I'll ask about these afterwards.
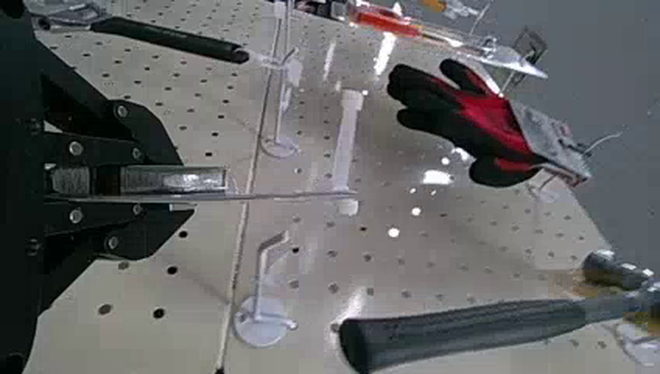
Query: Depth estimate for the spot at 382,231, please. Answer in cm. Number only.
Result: 29.5
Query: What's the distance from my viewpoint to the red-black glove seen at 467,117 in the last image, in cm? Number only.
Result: 28.5
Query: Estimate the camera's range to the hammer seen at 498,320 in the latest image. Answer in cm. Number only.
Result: 15.2
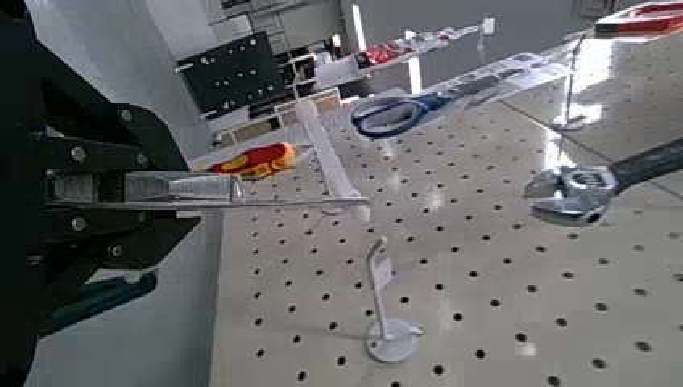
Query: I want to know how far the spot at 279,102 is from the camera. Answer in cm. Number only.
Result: 528.9
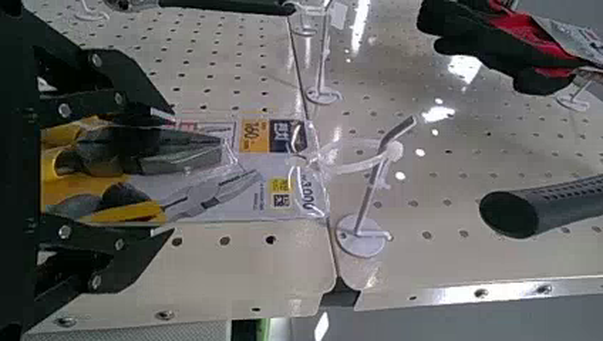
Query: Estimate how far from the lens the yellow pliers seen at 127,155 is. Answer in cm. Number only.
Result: 11.8
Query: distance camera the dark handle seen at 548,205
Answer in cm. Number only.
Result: 11.5
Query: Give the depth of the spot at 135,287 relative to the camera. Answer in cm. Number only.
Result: 16.8
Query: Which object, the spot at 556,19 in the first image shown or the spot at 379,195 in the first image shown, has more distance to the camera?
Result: spot at 556,19 in the first image shown
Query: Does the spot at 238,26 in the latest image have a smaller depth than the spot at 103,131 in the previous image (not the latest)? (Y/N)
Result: N
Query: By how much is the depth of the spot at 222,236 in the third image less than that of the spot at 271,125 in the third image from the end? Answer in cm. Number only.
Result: 15.7
